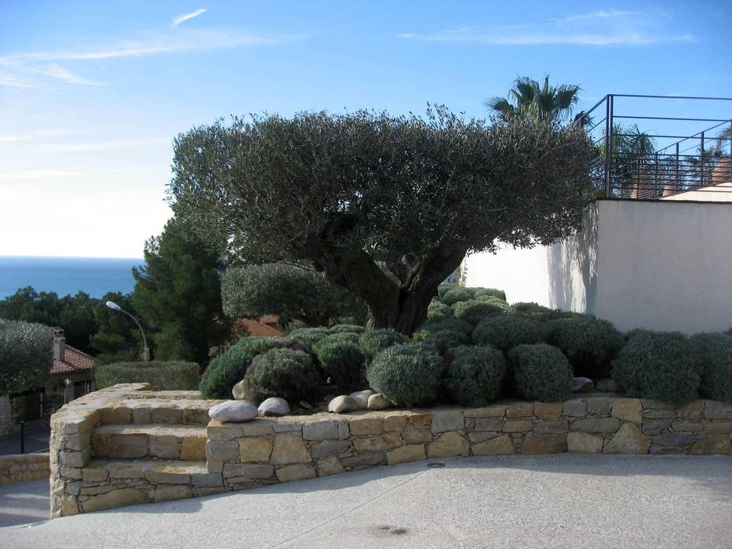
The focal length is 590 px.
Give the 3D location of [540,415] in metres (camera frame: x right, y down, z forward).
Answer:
(1.94, 1.57, 6.57)

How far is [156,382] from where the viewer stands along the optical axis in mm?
18641

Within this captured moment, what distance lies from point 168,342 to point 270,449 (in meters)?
21.2

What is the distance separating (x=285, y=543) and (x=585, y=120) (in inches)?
454

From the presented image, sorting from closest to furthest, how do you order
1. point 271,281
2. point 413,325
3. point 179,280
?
point 413,325
point 271,281
point 179,280

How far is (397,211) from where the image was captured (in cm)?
822

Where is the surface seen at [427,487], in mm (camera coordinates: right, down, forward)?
(580, 2020, 5602)

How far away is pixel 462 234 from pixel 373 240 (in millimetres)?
1306

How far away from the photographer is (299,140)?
782cm

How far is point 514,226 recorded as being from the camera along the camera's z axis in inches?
352

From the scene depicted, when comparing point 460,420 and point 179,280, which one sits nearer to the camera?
point 460,420

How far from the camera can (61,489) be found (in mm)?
6676

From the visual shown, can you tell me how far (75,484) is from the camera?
664 cm

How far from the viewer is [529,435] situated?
257 inches

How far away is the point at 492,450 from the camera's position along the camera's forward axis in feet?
21.3

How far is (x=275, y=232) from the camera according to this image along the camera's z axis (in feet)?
26.1

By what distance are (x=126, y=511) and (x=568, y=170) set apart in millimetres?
7370

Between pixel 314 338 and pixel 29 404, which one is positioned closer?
pixel 314 338

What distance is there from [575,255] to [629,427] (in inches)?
184

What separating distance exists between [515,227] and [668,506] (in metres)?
4.85

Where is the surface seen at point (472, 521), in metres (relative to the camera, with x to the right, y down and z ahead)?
(0.88, 2.03, 4.85)

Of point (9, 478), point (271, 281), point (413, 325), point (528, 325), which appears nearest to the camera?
point (528, 325)

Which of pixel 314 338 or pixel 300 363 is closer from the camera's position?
pixel 300 363
